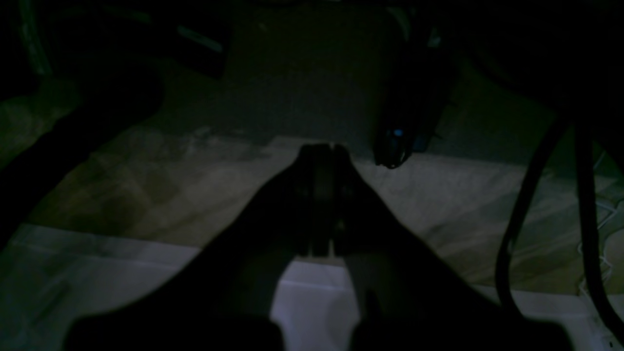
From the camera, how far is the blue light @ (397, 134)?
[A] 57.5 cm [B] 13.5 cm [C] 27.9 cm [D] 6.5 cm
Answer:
[A]
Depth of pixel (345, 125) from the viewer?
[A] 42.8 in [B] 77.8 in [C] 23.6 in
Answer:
[C]
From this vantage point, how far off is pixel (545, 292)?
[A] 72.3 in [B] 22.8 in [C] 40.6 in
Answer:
[C]
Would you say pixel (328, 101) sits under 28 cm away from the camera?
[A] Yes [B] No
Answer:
[B]
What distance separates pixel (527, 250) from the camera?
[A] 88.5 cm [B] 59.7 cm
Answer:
[A]
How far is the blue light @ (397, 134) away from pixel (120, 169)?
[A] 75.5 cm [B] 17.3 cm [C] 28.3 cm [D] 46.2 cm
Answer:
[A]
